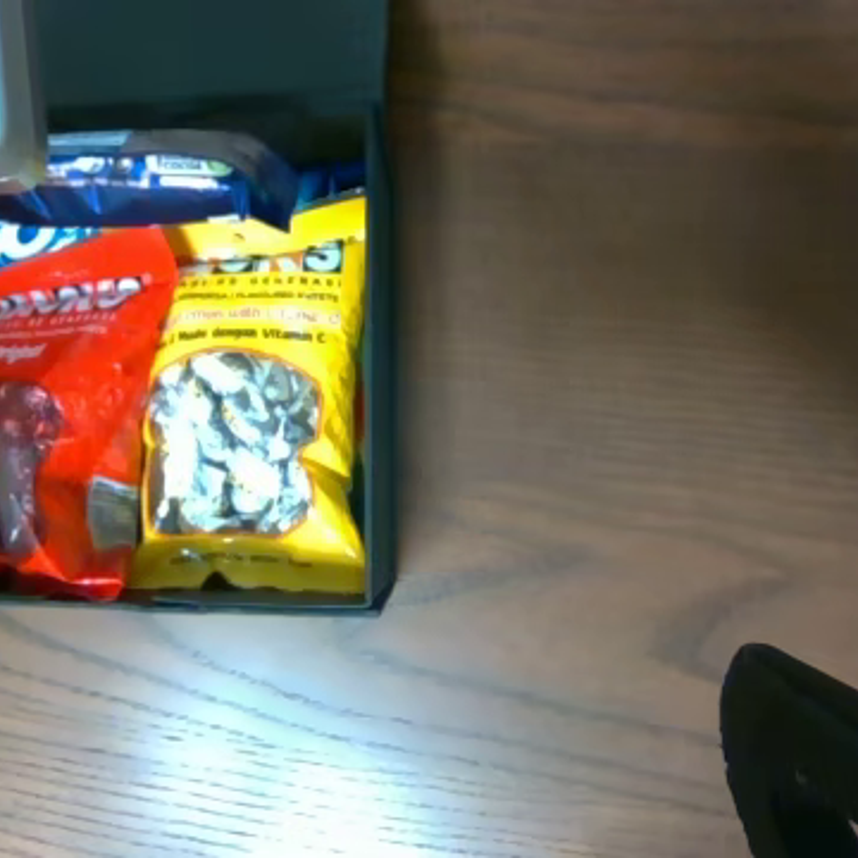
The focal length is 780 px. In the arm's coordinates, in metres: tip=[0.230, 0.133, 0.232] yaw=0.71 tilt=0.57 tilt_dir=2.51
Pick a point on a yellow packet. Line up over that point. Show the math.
Yellow packet: at (249, 523)
Going straight down, the gripper lands at: (418, 576)
Error right in the picture ≈ -0.063 m
Error up in the picture ≈ 0.022 m
Picture right, in the arm's axes = (cos(yaw), sin(yaw)) = (cos(0.71), sin(0.71)) = (0.758, 0.652)
Picture up, in the arm's axes = (-sin(yaw), cos(yaw)) = (-0.652, 0.758)
Move = error right · picture right + error up · picture up = -0.063 · (0.758, 0.652) + 0.022 · (-0.652, 0.758) = (-0.062, -0.024) m
New position = tip + move = (0.230, 0.133) + (-0.062, -0.024) = (0.168, 0.109) m
Distance to move = √((-0.062)² + (-0.024)²) = 0.066 m
Already lined up (within 0.02 m)? 0.066 ≥ 0.02, so no
